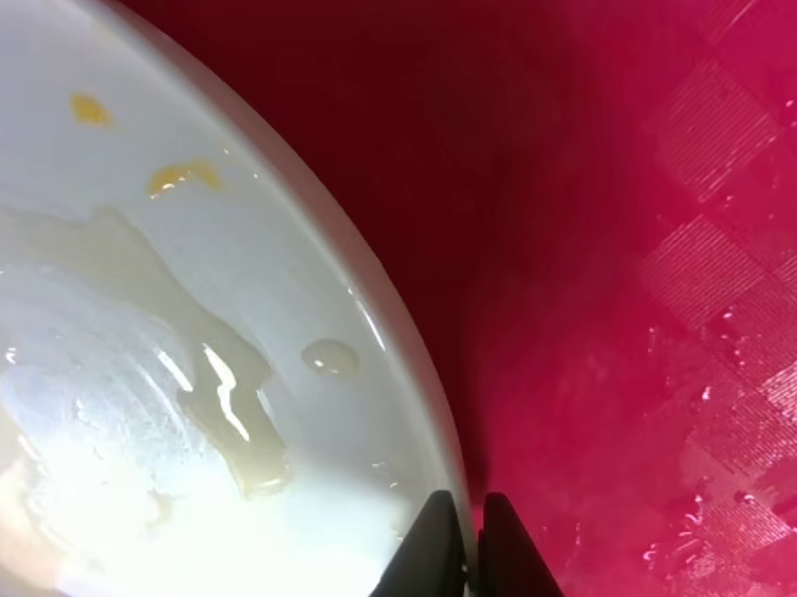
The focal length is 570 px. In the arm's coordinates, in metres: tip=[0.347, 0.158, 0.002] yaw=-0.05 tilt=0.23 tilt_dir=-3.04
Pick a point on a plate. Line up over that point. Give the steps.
Plate: at (125, 384)
Going straight down, the gripper lands at: (476, 488)
Gap right in the picture ≈ -0.067 m
Gap up in the picture ≈ 0.014 m
Picture right, in the arm's axes = (cos(yaw), sin(yaw)) = (cos(-0.05), sin(-0.05)) = (0.999, -0.050)
Picture up, in the arm's axes = (-sin(yaw), cos(yaw)) = (0.050, 0.999)
Move = gap right × picture right + gap up × picture up = -0.067 × (0.999, -0.050) + 0.014 × (0.050, 0.999) = (-0.066, 0.017) m
Goal = tip + move = (0.347, 0.158) + (-0.066, 0.017) = (0.281, 0.175) m
Distance to move = √((-0.066)² + 0.017²) = 0.068 m
Already lined up (within 0.02 m)? 0.068 ≥ 0.02, so no
